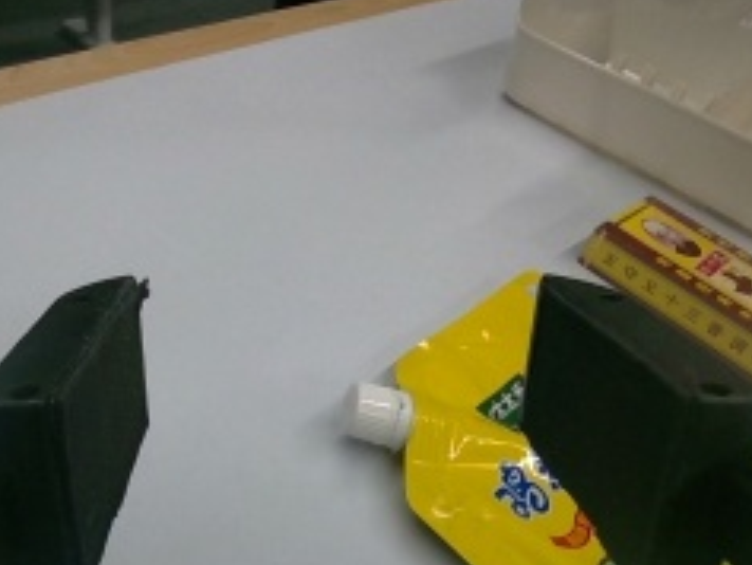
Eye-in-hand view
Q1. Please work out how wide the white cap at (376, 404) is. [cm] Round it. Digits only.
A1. 2

